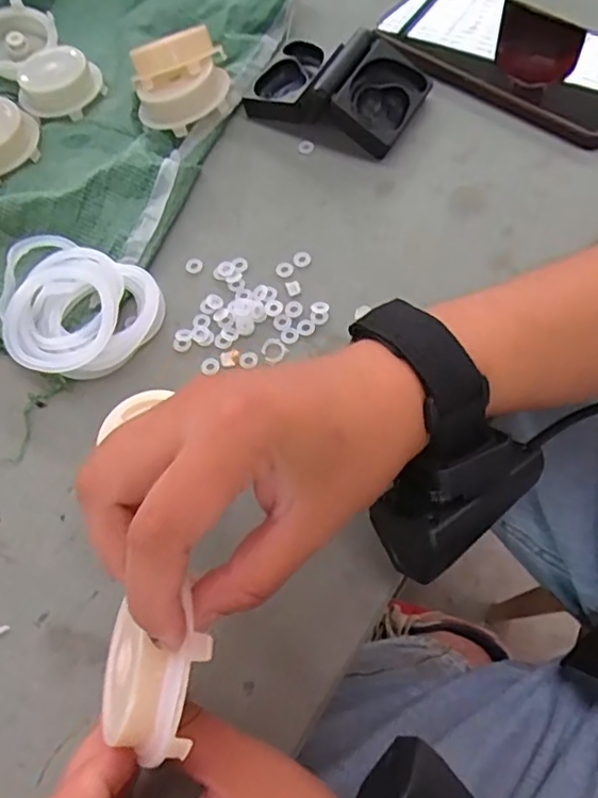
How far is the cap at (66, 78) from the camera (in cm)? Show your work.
Endpoints: (16, 82), (103, 82)
True size ≈ 5.5 cm
Apparent size = 103 − 16 = 87 px
Focal length ≈ 620 px
Depth = focal length × true size ÷ apparent size = 620 × 5.5 ÷ 87 = 39.2 cm
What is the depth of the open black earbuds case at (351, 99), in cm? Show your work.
Endpoints: (266, 68), (413, 116)
True size ≈ 9.2 cm
Apparent size = √((413 − 266)² + (116 − 68)²) = 155 px
Depth = focal length × true size ÷ apparent size = 620 × 9.2 ÷ 155 = 36.8 cm
